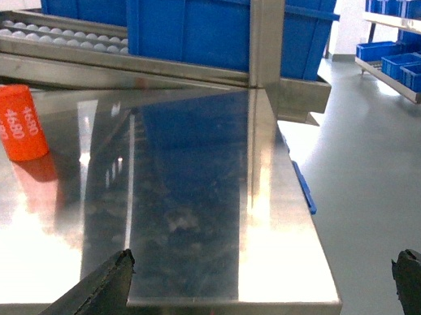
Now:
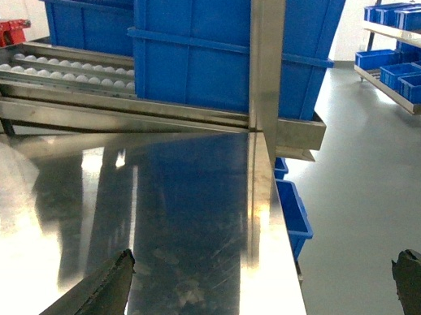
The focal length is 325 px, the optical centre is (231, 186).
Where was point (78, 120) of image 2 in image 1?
[67, 76]
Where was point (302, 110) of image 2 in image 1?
[306, 70]
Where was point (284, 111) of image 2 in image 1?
[287, 70]
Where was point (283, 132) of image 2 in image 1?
[285, 93]
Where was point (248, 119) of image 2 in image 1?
[248, 78]
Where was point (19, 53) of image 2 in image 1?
[7, 20]
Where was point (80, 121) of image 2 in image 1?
[69, 77]
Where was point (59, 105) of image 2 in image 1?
[47, 61]
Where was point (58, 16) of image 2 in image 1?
out of view
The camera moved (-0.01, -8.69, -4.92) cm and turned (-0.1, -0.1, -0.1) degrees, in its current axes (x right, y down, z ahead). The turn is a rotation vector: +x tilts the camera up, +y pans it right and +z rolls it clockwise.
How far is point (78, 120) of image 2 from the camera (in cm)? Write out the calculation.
In image 1: (67, 76)
Lens distortion: small
Corrected for the turn = (67, 76) rotated by (0.1, 0.1, 0.1) degrees = (68, 75)
Disparity in y = 75 - 120 = -45 px
Pixels from centre = 75 - 186 = -111 px
Depth = (focal length * move down - pixels from centre * move ahead) / disparity = (325 * (-8.69) - (-111) * (-4.92)) / (-45) = (-2824.25 - 546.12) / (-45) = -3370.37 / (-45) = 74.9 cm
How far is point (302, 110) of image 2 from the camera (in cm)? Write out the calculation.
In image 1: (306, 70)
Lens distortion: small
Corrected for the turn = (306, 70) rotated by (0.1, 0.1, 0.1) degrees = (307, 69)
Disparity in y = 69 - 110 = -41 px
Pixels from centre = 69 - 186 = -117 px
Depth = (focal length * move down - pixels from centre * move ahead) / disparity = (325 * (-8.69) - (-117) * (-4.92)) / (-41) = (-2824.25 - 575.64) / (-41) = -3399.89 / (-41) = 82.9 cm
